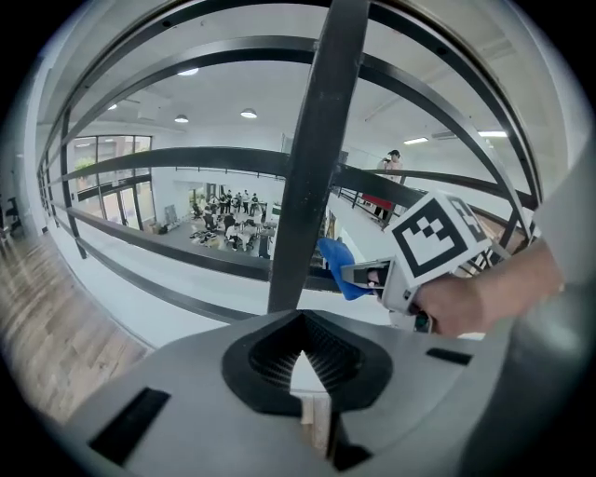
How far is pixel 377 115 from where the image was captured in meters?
3.82

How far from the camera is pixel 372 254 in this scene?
6.234ft

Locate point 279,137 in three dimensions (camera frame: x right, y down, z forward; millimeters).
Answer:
(-893, -4326, 5201)

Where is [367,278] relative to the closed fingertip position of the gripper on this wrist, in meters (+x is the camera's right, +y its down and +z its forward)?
(0.087, 0.003, 0.077)

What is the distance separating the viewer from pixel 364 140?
4939mm

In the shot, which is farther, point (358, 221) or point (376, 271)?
point (358, 221)

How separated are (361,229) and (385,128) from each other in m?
5.52

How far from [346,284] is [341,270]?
0.03 metres

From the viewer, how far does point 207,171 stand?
17.863 feet

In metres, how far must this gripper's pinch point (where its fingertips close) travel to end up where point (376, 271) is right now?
0.12

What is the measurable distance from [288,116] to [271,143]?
130.6cm

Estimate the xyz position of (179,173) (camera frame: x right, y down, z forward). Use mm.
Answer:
(-6035, -3239, 5327)

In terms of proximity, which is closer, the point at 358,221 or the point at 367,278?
the point at 367,278

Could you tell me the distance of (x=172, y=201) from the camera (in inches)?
226.84

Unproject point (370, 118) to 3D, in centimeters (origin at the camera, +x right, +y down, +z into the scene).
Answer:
(268.6, -466.5, 413.7)

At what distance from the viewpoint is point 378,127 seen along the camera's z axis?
4.51 m

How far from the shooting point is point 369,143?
4.99 metres

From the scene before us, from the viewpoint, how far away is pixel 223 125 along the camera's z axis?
4.70m

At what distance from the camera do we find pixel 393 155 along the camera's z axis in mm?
2563

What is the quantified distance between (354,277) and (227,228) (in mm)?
6012

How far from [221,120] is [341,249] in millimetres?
7546

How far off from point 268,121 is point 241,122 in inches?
46.68
